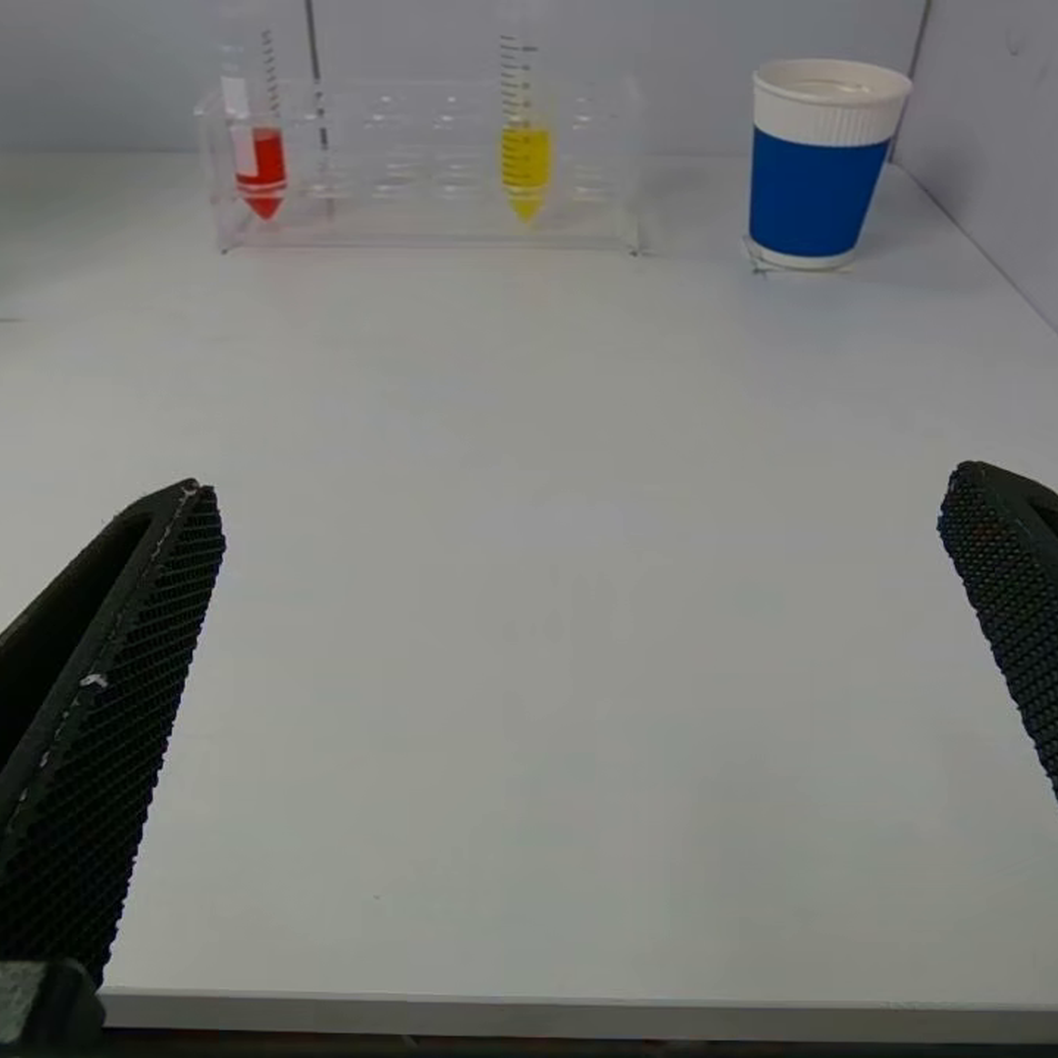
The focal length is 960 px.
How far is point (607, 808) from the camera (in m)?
0.251
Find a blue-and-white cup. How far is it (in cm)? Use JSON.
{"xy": [830, 100], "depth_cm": 45.6}
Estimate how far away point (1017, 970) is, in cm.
21.6
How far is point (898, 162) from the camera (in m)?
0.657
